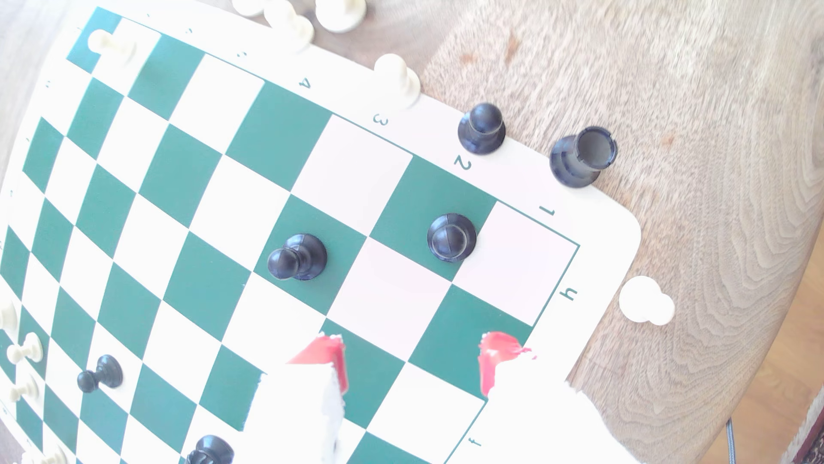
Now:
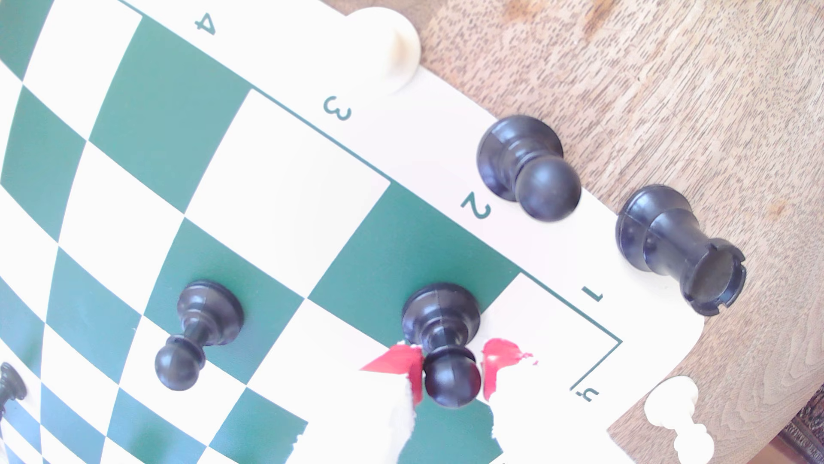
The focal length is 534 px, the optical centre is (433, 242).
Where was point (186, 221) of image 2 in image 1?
[291, 196]
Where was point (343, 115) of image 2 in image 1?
[383, 122]
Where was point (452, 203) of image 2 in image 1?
[448, 163]
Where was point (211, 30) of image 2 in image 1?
[308, 86]
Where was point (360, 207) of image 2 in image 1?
[397, 173]
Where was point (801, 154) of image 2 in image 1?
[674, 100]
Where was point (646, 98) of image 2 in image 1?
[549, 89]
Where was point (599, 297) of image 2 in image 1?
[552, 212]
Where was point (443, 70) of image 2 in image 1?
[434, 94]
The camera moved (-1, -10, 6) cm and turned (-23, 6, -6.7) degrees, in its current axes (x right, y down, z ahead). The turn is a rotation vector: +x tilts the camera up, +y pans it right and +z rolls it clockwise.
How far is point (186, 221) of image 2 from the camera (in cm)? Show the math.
Same point in image 1: (291, 196)
Lens distortion: too large to triangulate
Estimated depth ≈ 11.8 cm
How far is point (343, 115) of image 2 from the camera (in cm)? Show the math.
Same point in image 1: (383, 122)
Lens distortion: small
With the camera's turn undone = (383, 122) rotated by (23, -6, 6.7) degrees = (341, -156)
Parallax in y = -156 - 115 = -271 px
Pixels from centre = -156 - 242 = -398 px
Depth = (focal length × move down - pixels from centre × move ahead) / parallax = (534 × (-10) - (-398) × 6) / (-271) = (-5340 - (-2388)) / (-271) = -2952 / (-271) = 10.9 cm
